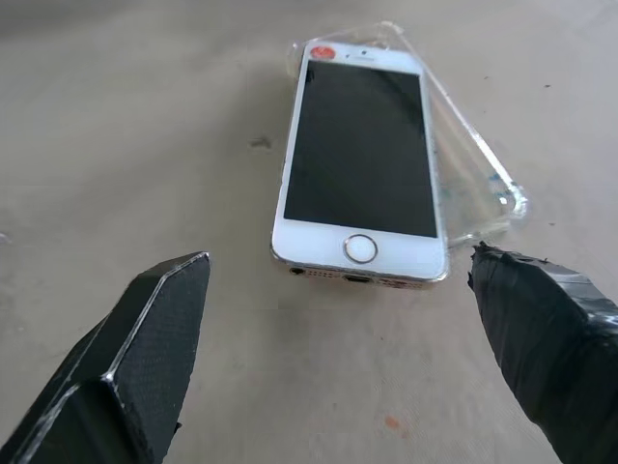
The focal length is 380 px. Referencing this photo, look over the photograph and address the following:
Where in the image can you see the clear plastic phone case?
(472, 174)

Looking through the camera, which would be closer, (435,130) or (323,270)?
(323,270)

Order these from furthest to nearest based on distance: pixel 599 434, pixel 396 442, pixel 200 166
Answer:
pixel 200 166 → pixel 396 442 → pixel 599 434

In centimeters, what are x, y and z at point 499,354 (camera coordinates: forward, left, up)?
(8.5, -4.4, -2.8)

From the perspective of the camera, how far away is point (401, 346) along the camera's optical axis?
119 millimetres

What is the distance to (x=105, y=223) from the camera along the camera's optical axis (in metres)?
0.140

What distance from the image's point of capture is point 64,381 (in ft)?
0.185

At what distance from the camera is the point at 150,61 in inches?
7.15

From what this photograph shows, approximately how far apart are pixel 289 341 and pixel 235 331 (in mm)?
17

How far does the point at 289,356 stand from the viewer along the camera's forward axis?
11.6cm

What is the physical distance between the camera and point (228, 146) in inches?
6.13

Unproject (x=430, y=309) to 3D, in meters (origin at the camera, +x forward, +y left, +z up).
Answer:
(0.126, -0.042, -0.026)

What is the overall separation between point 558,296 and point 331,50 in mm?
138

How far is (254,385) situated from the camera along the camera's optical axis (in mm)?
111

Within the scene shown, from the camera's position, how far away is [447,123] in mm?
165

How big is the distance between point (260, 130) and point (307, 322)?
0.085m

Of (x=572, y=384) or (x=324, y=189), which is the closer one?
(x=572, y=384)
